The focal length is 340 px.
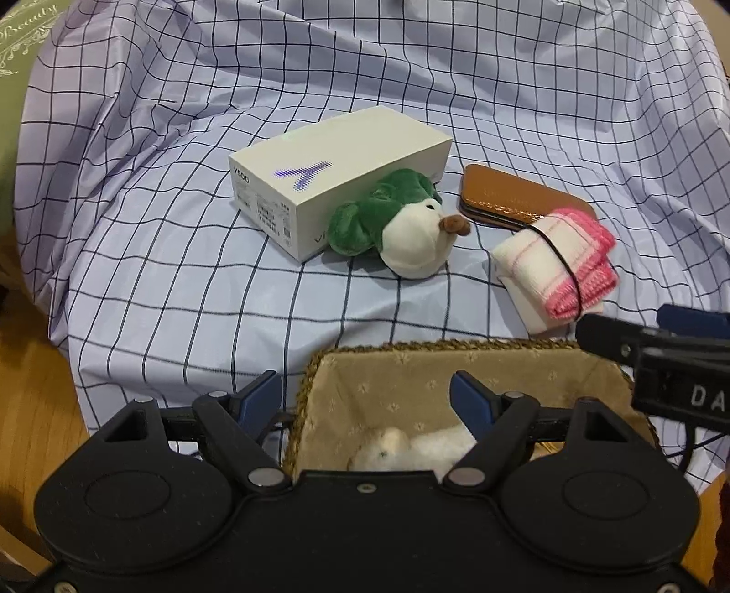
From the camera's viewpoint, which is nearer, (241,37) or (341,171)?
(341,171)

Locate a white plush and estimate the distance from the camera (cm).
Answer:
(411, 452), 20.7 cm

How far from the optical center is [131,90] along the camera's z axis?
0.918 feet

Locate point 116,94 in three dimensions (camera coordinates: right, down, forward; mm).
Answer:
(-276, -224, 242)

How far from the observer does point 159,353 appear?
0.208 meters

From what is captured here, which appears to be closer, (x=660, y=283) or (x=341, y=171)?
(x=341, y=171)

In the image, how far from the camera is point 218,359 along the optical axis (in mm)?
210

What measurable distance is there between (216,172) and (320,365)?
0.760ft

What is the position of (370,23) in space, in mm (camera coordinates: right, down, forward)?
(3, -388, 364)

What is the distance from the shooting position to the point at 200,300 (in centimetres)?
23.0

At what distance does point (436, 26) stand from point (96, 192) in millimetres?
475

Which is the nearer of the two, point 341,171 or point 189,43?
point 341,171

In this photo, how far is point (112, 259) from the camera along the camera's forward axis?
0.799ft

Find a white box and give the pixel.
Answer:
(338,174)

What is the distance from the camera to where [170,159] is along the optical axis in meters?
0.311

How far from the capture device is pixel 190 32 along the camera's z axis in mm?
328

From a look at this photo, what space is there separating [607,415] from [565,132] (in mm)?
526

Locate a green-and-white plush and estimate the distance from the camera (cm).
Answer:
[402,228], 20.4 cm

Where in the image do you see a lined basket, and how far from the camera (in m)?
(411, 379), 0.229 m

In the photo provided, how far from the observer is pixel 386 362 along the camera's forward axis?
0.728 feet

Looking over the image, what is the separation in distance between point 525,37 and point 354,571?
591 millimetres
